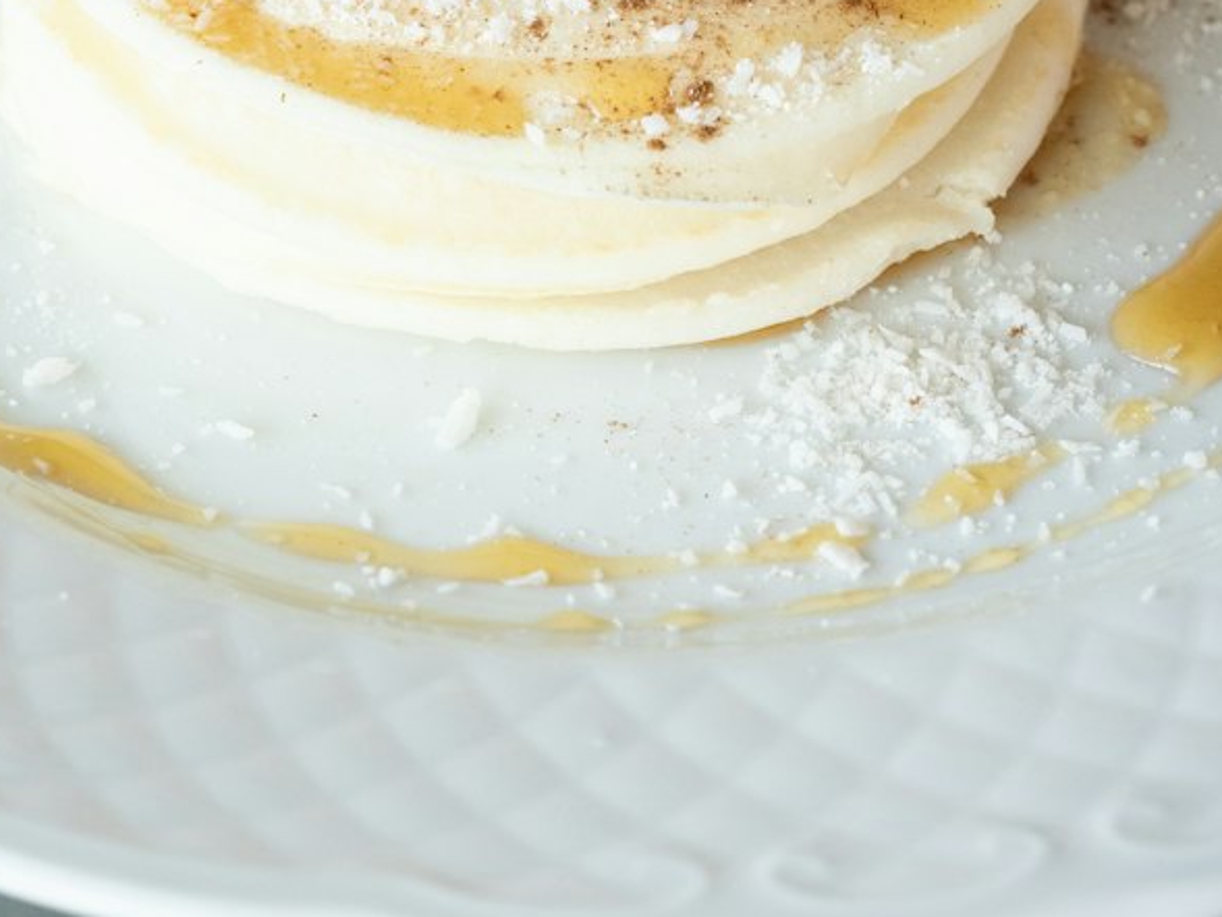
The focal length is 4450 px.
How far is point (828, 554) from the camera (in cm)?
43.0
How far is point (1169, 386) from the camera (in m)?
0.448
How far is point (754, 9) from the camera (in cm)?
45.2
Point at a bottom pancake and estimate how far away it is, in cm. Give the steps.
Position in the image: (501, 227)
Opposite edges: (25, 144), (984, 227)
Span in pixels = √((984 - 25)² + (227 - 144)²) = 963 px
Physical span ≈ 10.0 cm
Distance from the camera = focal length · physical span / span in pixels = 4450 · 10.0 / 963 = 46.2 cm
